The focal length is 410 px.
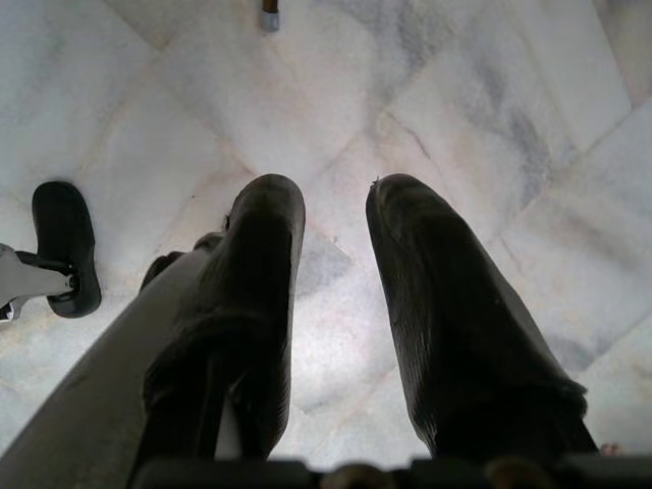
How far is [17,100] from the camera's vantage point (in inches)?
22.52

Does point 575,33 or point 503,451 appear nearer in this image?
point 503,451

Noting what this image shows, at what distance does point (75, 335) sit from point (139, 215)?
0.22 metres

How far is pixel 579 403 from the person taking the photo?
0.251 ft

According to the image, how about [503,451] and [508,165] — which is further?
[508,165]

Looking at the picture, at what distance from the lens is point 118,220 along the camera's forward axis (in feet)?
2.02

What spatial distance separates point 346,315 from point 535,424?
1.994 ft

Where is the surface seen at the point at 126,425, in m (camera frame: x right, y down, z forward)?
(-0.048, 0.045, 0.099)

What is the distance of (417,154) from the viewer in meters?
0.65

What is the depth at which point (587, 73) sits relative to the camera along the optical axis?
2.177ft

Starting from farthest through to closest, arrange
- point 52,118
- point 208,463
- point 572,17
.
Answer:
point 572,17 > point 52,118 > point 208,463

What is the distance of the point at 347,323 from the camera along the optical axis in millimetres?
680

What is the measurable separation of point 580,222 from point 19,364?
94.8 centimetres

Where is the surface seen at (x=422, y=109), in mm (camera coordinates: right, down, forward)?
(154, -203, 639)

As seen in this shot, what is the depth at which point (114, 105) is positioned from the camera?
23.11 inches

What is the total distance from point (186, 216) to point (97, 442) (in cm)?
55.4

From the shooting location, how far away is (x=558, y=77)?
2.160ft

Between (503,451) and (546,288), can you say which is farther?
(546,288)

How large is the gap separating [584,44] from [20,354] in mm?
1020

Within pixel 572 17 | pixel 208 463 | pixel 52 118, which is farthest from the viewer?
pixel 572 17

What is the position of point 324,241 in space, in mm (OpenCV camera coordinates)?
(1, 4, 654)

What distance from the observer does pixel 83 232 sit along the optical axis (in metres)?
0.60

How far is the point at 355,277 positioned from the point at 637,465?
61.2cm
